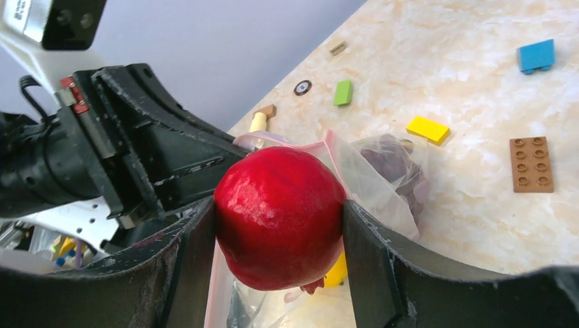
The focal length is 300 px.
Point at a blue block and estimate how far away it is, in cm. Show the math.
Position in the image: (535, 55)
Edges: (534, 44), (540, 69)
Apparent size = √((540 - 534)² + (69 - 44)²) = 26 px
Real size ≈ 3.2 cm
Depth = focal length · real size / apparent size = 300 · 3.2 / 26 = 36.9 cm
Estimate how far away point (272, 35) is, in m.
0.66
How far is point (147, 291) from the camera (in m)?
0.07
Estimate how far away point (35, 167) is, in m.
0.19
